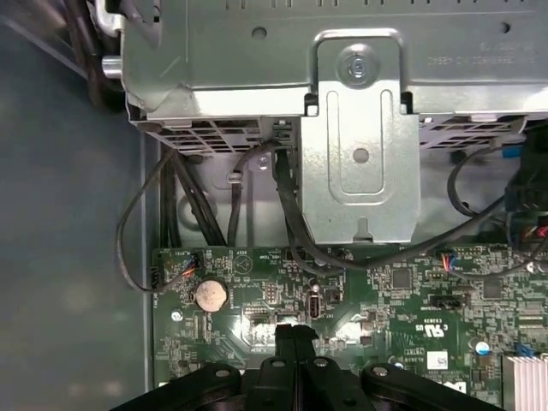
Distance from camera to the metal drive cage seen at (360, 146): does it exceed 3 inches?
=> yes
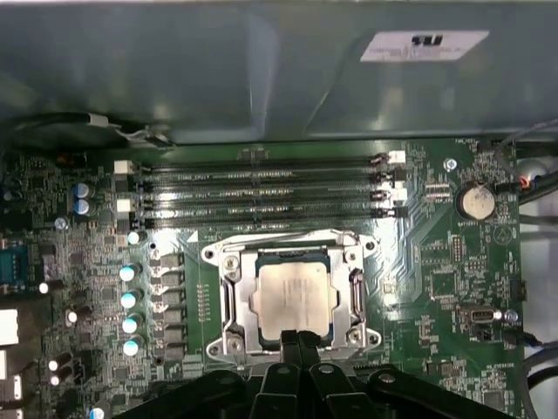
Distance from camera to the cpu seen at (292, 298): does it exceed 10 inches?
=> no
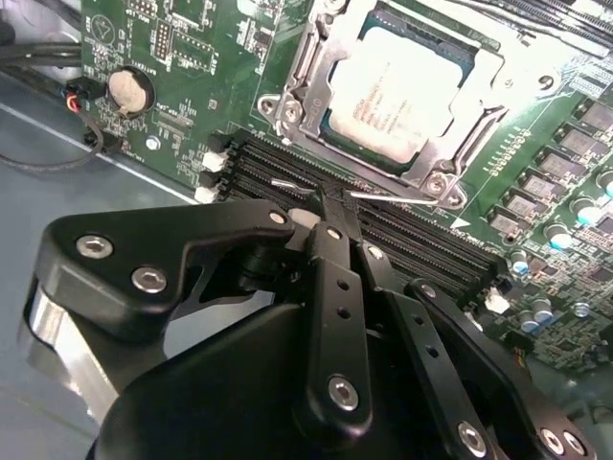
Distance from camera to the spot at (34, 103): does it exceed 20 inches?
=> no
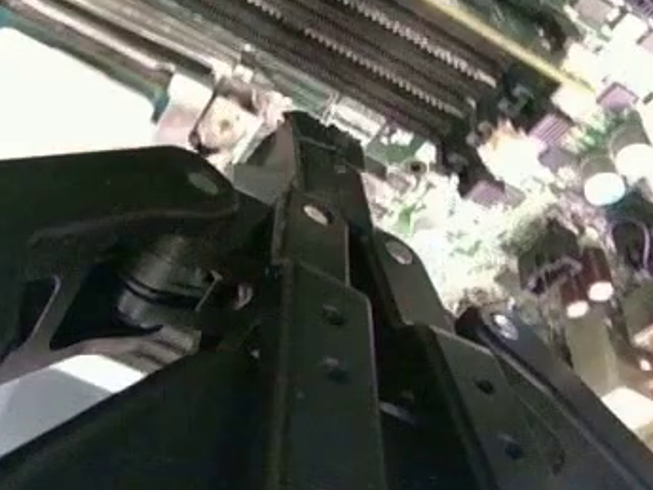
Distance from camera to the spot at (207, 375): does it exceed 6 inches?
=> no
